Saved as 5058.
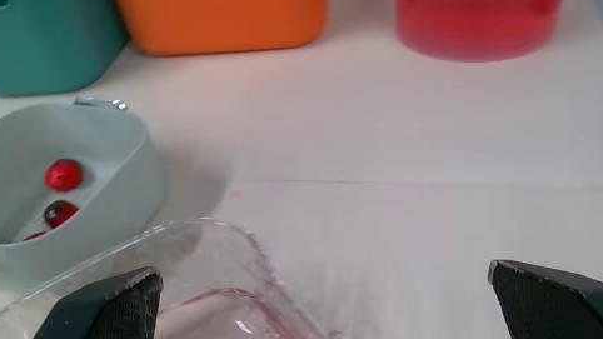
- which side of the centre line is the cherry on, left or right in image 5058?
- left
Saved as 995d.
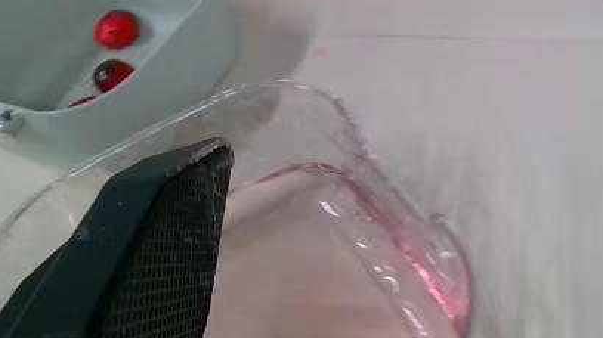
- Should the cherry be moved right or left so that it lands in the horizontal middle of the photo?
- right
